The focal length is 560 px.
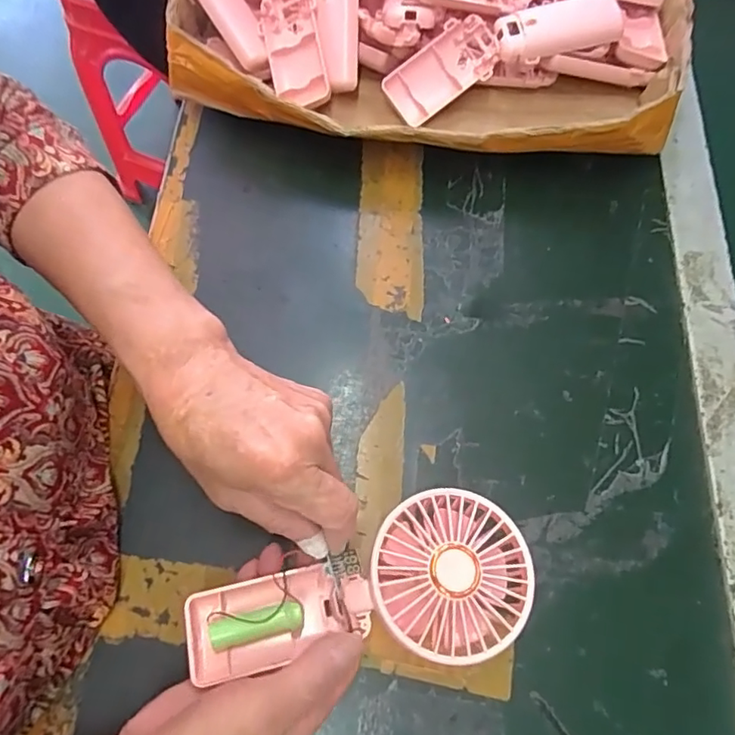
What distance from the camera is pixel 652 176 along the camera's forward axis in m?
0.447

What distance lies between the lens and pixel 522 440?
0.371 metres

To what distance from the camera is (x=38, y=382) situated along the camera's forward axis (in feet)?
0.820

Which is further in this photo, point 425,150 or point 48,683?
point 425,150

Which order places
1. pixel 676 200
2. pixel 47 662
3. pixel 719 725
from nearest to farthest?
pixel 47 662 → pixel 719 725 → pixel 676 200

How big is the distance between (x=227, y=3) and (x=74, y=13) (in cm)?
72.8

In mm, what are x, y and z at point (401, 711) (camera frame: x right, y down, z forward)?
(19, 191, 310)

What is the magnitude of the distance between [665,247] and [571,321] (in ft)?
0.342

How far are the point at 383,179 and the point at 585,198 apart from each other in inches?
6.33

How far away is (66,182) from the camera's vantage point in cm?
29.8

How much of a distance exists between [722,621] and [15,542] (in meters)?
0.379

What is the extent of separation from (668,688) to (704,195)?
35.5cm

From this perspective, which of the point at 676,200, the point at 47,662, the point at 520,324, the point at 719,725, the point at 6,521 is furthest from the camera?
the point at 676,200

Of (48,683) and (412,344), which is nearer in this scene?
(48,683)

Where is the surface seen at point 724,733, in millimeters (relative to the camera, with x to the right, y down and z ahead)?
(197, 202, 308)

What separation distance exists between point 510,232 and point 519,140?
0.219 ft

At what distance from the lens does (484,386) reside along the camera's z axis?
38.2 centimetres

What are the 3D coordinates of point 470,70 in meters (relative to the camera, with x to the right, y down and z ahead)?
(0.084, -0.243, 0.457)

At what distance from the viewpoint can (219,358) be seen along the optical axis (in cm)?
27.5

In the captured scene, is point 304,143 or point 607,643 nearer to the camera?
point 607,643

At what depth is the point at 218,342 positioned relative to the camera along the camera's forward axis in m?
0.284

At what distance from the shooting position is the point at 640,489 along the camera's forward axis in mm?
360

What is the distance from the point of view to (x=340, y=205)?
1.466 ft
